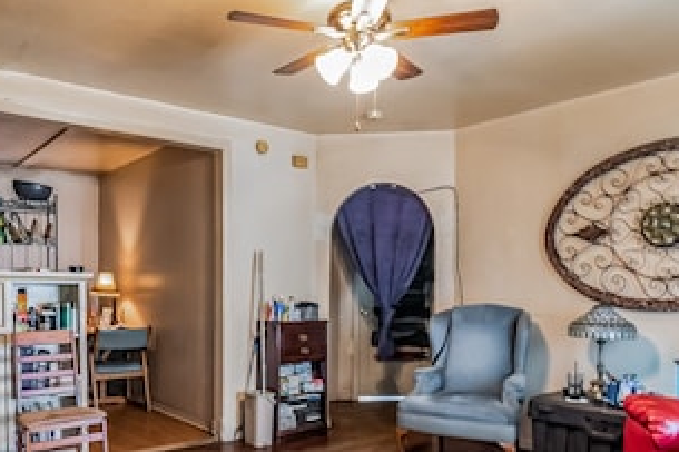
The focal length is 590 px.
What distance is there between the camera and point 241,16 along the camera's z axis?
2366 millimetres

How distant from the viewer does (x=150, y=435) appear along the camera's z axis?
440cm

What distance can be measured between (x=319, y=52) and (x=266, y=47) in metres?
0.67

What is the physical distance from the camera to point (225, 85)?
3.84 m

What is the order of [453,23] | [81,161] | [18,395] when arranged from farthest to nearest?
[81,161]
[18,395]
[453,23]

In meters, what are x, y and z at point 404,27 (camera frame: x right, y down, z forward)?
(0.24, -0.76, 2.46)

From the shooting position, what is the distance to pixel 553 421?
11.7 ft

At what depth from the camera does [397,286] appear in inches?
204

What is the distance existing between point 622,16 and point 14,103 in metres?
3.31

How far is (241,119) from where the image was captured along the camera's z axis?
15.2 feet

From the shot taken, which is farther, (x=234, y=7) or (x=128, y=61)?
(x=128, y=61)

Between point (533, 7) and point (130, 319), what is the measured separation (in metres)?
4.69

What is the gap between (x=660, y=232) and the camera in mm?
3751

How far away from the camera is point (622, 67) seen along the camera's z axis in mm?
3734

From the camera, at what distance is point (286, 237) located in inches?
192

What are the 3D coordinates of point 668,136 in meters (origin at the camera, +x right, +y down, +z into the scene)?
(1.96, -0.50, 3.83)

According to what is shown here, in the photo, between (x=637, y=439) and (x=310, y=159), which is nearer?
(x=637, y=439)

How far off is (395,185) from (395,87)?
4.15 feet

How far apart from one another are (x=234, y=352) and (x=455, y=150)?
2.45m

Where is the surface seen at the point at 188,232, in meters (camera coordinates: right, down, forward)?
(-1.33, 0.08, 5.00)

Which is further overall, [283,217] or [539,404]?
[283,217]

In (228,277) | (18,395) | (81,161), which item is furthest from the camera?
(81,161)

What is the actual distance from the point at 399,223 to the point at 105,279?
3.24 meters
